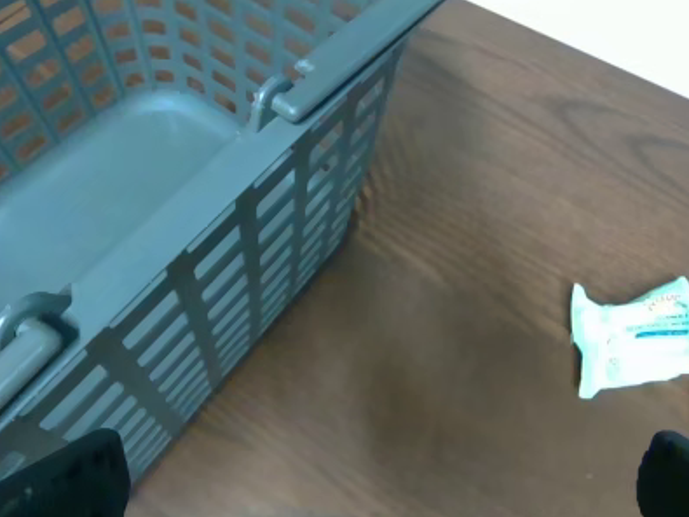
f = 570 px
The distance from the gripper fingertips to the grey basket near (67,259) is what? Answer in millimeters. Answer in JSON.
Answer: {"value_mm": 405}
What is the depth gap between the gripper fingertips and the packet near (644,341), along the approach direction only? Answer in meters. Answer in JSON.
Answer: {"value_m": 0.290}
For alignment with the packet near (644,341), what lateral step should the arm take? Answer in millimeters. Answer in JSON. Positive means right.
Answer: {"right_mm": 202}
